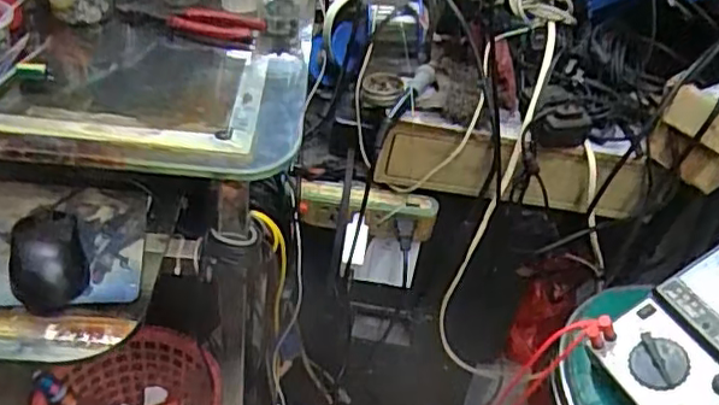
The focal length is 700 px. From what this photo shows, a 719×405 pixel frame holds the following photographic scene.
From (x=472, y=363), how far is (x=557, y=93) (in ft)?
1.285

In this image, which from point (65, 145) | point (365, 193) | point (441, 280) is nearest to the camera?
point (65, 145)

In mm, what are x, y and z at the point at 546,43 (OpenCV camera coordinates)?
(210, -178, 794)

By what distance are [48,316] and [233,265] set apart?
17.1 cm

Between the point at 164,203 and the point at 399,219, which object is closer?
the point at 164,203

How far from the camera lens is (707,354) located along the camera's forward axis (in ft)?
1.868

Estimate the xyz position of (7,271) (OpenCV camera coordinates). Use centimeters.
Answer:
(-31.9, 6.3, 62.7)

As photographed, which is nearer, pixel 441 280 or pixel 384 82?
pixel 384 82

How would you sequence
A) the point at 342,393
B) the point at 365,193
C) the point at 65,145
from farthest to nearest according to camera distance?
the point at 342,393 > the point at 365,193 > the point at 65,145

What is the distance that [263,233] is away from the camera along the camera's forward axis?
2.320ft

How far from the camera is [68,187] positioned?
72.2cm

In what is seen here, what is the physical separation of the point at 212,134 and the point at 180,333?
595 mm

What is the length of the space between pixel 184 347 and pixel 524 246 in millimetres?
579

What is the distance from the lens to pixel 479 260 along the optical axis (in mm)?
875

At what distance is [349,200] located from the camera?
0.801 m

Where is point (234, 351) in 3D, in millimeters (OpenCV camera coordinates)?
(-203, 241, 1122)

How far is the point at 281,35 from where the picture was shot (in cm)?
79.0

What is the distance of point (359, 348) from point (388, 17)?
0.506 metres

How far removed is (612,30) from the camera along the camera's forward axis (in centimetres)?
79.6

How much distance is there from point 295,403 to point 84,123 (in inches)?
24.38

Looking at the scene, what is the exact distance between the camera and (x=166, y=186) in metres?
0.685

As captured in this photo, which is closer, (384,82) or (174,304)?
(384,82)

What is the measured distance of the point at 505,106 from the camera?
2.636 feet
